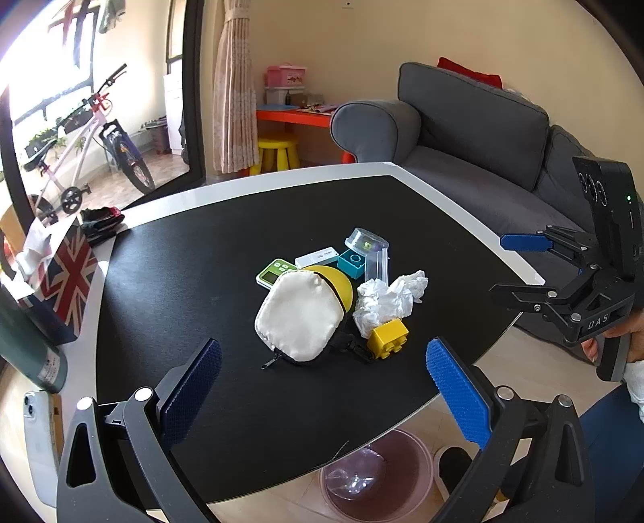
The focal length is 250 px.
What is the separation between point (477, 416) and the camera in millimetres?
61

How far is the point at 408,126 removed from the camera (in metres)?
0.738

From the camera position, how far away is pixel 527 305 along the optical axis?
120 mm

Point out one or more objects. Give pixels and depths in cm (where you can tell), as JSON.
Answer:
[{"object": "white card box", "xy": [317, 256], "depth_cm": 32.2}, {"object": "grey sofa", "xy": [475, 133], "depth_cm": 85.1}, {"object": "teal block", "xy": [354, 262], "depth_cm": 30.5}, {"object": "phone", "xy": [38, 439]}, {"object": "clear plastic tub", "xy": [365, 241]}, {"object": "green timer", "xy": [275, 274]}]

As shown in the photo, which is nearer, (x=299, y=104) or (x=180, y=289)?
(x=180, y=289)

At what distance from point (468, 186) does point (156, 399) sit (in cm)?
86.5

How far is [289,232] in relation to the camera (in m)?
0.370

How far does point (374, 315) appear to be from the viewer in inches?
9.29

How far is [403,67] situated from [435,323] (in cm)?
119.9

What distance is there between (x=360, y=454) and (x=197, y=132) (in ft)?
5.529

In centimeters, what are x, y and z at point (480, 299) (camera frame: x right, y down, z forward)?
(22.4, 3.7, 30.6)

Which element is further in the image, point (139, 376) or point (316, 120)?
point (316, 120)

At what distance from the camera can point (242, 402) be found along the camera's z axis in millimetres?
190

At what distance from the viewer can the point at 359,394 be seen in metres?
0.207

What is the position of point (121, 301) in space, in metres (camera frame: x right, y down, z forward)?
(-0.268, 0.038, 0.243)

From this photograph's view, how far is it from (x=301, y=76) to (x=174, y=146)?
1.366 meters

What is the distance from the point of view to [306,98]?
49.86 inches

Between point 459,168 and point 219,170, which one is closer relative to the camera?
point 459,168
